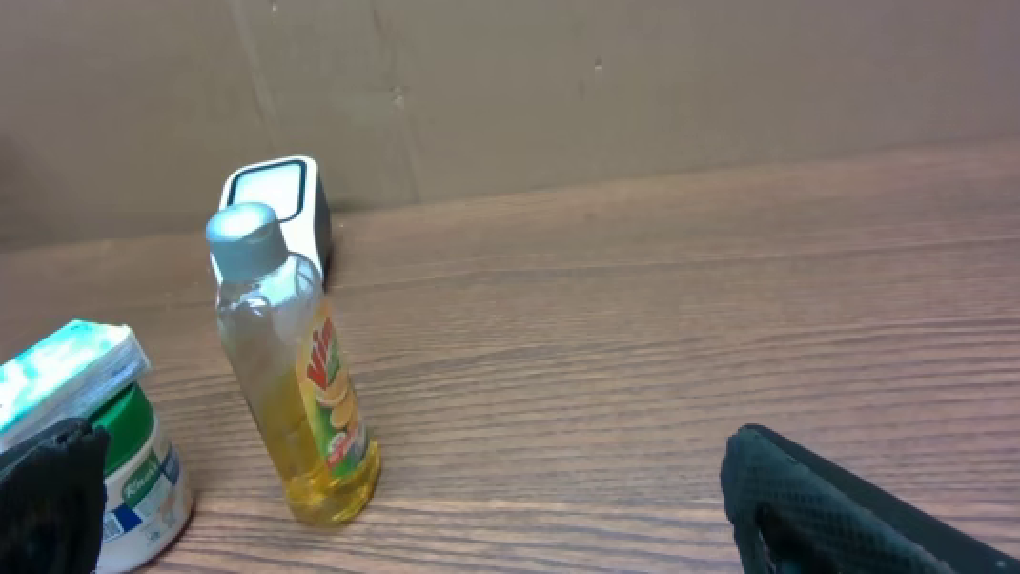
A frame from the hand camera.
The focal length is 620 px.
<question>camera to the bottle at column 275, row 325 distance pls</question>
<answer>around 26.2 cm</answer>
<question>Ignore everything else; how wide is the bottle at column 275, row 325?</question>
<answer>around 4.6 cm</answer>
